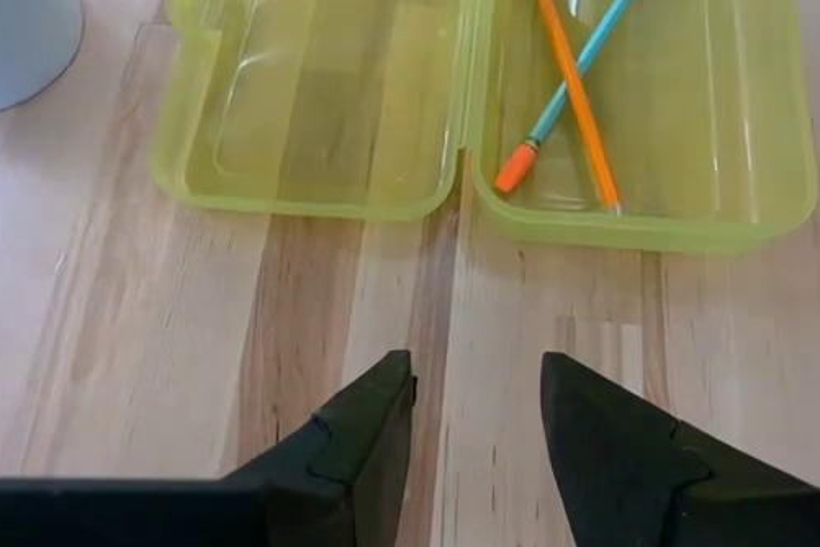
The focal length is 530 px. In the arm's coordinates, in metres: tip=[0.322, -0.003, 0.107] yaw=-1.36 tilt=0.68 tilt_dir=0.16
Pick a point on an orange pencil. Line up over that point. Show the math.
Orange pencil: pixel (575, 100)
Spot straight below the gripper: (450, 425)
Error right in the image: about 0.063 m
Error up in the image: about 0.155 m
Image right, in the arm's axes = (cos(yaw), sin(yaw)) = (cos(-1.36), sin(-1.36)) = (0.209, -0.978)
Image up, in the arm's axes = (-sin(yaw), cos(yaw)) = (0.978, 0.209)
Move = error right * image right + error up * image up = 0.063 * (0.209, -0.978) + 0.155 * (0.978, 0.209) = (0.165, -0.029) m
Target = tip + move = (0.322, -0.003) + (0.165, -0.029) = (0.487, -0.032) m
Distance to move = sqrt(0.165^2 + (-0.029)^2) = 0.168 m
Lined up before moving (within 0.02 m)? 0.168 >= 0.02, so no
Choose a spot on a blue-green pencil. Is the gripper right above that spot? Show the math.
Blue-green pencil: pixel (603, 30)
Spot straight below the gripper: (450, 425)
Error right in the image: about 0.082 m
Error up in the image: about 0.200 m
Image right, in the arm's axes = (cos(yaw), sin(yaw)) = (cos(-1.36), sin(-1.36)) = (0.209, -0.978)
Image up, in the arm's axes = (-sin(yaw), cos(yaw)) = (0.978, 0.209)
Move = error right * image right + error up * image up = 0.082 * (0.209, -0.978) + 0.200 * (0.978, 0.209) = (0.213, -0.038) m
Target = tip + move = (0.322, -0.003) + (0.213, -0.038) = (0.535, -0.041) m
Distance to move = sqrt(0.213^2 + (-0.038)^2) = 0.216 m
Lined up (within 0.02 m)? 0.216 >= 0.02, so no
